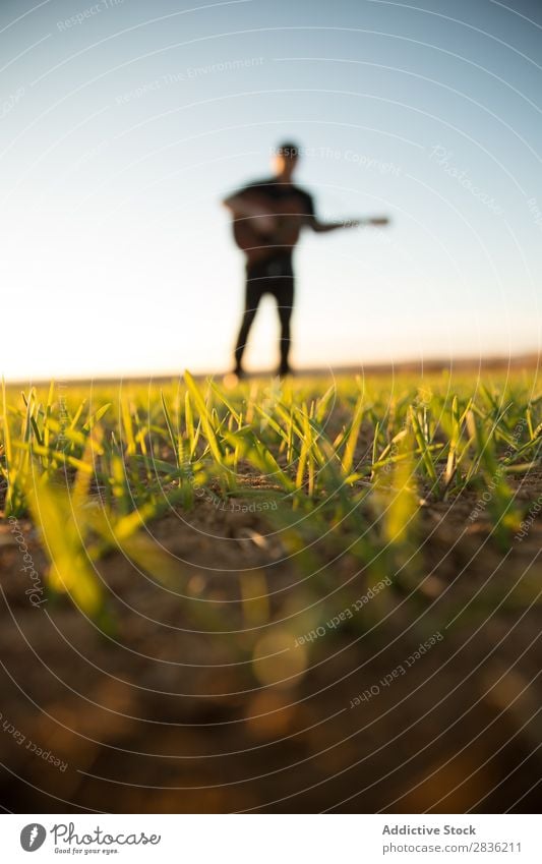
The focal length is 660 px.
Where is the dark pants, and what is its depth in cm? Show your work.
Position in the image: (282, 293)
Endpoints: (240, 365), (275, 257)
Apparent span = sqrt((275 - 240)**2 + (365 - 257)**2) = 114 px
Actual span ~ 83.1 cm
Depth = focal length * actual span / apparent span = 660 * 83.1 / 114 = 481.1 cm
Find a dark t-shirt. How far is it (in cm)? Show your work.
Position in the image: (284, 212)
Endpoints: (273, 177), (290, 254)
Apparent span = sqrt((290 - 273)**2 + (254 - 177)**2) = 79 px
Actual span ~ 56.1 cm
Depth = focal length * actual span / apparent span = 660 * 56.1 / 79 = 468.7 cm
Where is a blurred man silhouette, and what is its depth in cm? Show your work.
Position in the image: (274, 243)
Endpoints: (241, 376), (286, 141)
Apparent span = sqrt((286 - 241)**2 + (376 - 141)**2) = 239 px
Actual span ~ 169.8 cm
Depth = focal length * actual span / apparent span = 660 * 169.8 / 239 = 468.9 cm
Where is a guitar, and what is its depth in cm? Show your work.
Position in the image: (280, 225)
Endpoints: (233, 229), (385, 217)
Apparent span = sqrt((385 - 233)**2 + (229 - 217)**2) = 152 px
Actual span ~ 110.1 cm
Depth = focal length * actual span / apparent span = 660 * 110.1 / 152 = 478.1 cm
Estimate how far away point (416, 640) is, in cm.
130.3
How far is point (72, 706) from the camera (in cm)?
125.9
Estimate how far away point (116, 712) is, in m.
1.25
